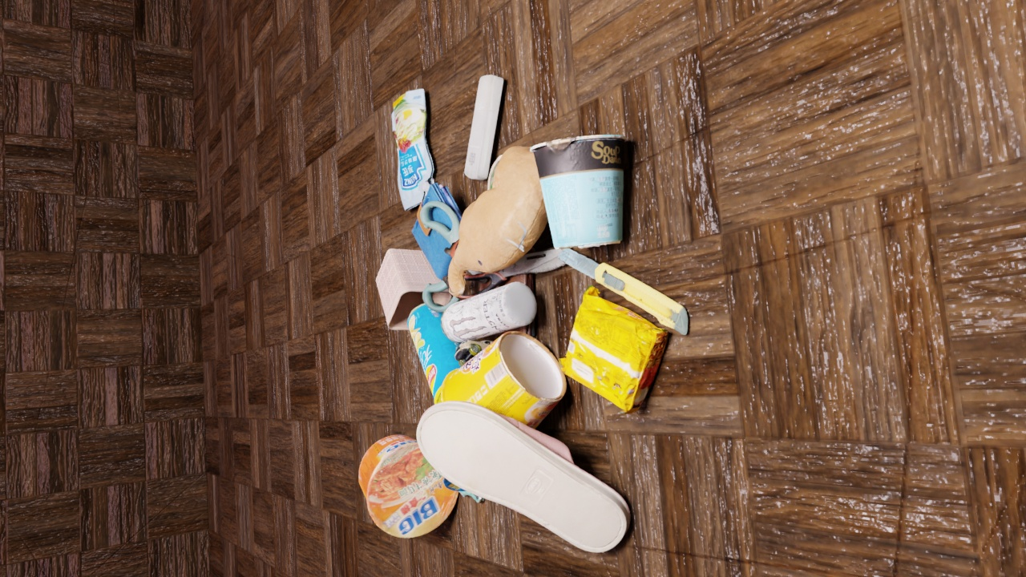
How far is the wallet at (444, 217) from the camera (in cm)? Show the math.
Edges: (433, 182), (443, 279)
True size parallel to the image plane ~ 15.1 cm
Apparent size = sqrt((443 - 433)**2 + (279 - 182)**2) = 98 px
Focal length ~ 740 px
Distance from the camera = focal length * true size / apparent size = 740 * 15.1 / 98 = 114.0 cm
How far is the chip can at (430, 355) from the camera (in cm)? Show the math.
Edges: (415, 307), (442, 383)
True size parallel to the image plane ~ 12.1 cm
Apparent size = sqrt((442 - 415)**2 + (383 - 307)**2) = 81 px
Distance from the camera = focal length * true size / apparent size = 740 * 12.1 / 81 = 110.5 cm
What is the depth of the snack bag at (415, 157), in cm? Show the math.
Edges: (407, 91), (418, 205)
True size parallel to the image plane ~ 19.6 cm
Apparent size = sqrt((418 - 407)**2 + (205 - 91)**2) = 115 px
Distance from the camera = focal length * true size / apparent size = 740 * 19.6 / 115 = 126.1 cm
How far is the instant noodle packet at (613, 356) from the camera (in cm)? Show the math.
Edges: (573, 324), (655, 376)
True size parallel to the image plane ~ 11.1 cm
Apparent size = sqrt((655 - 573)**2 + (376 - 324)**2) = 97 px
Distance from the camera = focal length * true size / apparent size = 740 * 11.1 / 97 = 84.7 cm
